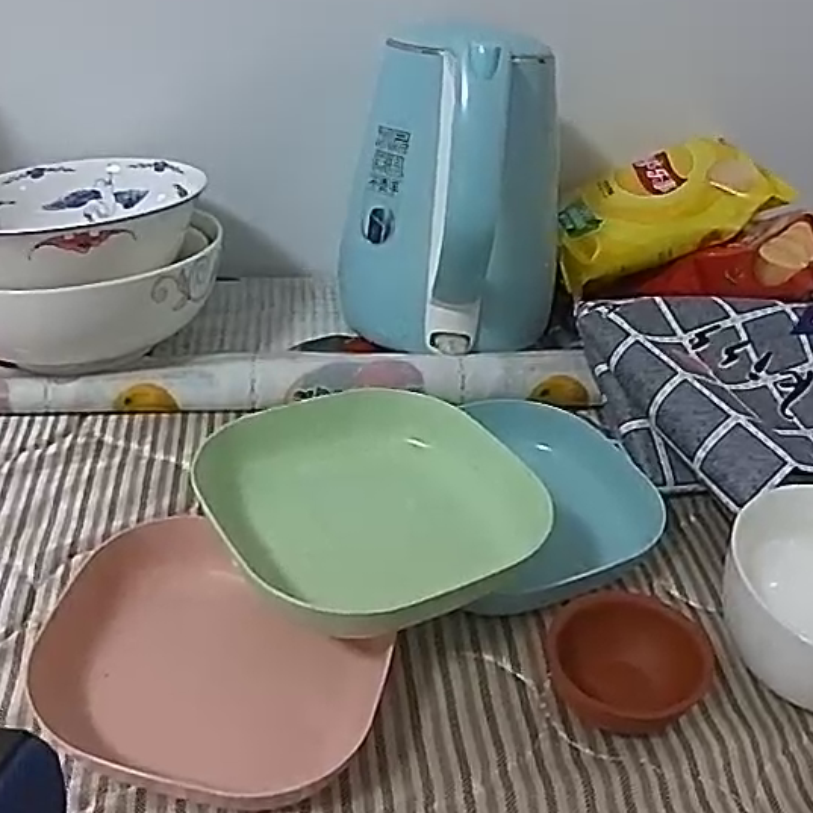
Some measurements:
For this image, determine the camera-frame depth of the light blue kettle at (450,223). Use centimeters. 48.7
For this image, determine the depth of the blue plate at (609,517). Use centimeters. 47.6
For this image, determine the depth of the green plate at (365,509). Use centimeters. 43.0
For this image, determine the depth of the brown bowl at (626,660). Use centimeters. 39.9
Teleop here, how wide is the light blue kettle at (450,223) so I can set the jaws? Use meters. 0.129
